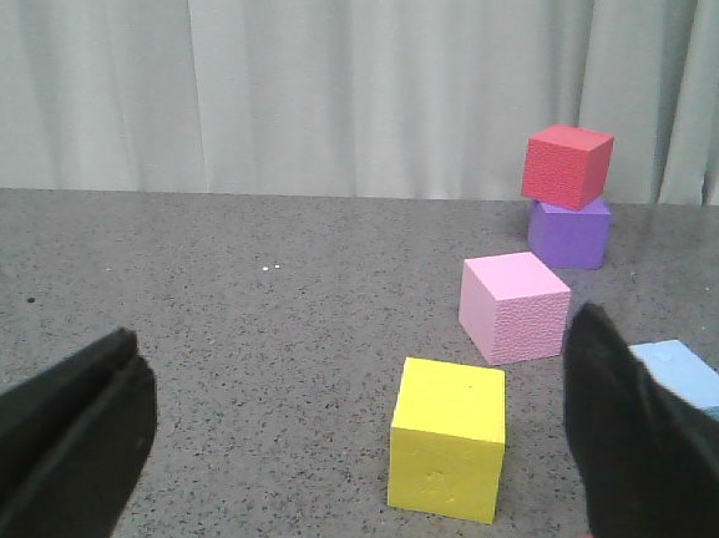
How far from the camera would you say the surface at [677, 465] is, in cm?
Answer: 7
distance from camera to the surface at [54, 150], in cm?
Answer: 75
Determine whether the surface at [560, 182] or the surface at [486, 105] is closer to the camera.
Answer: surface at [560, 182]
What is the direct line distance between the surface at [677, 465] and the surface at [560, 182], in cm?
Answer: 53
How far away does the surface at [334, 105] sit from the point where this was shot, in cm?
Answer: 71
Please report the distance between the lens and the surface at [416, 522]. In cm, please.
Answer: 35
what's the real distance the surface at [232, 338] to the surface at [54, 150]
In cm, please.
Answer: 42
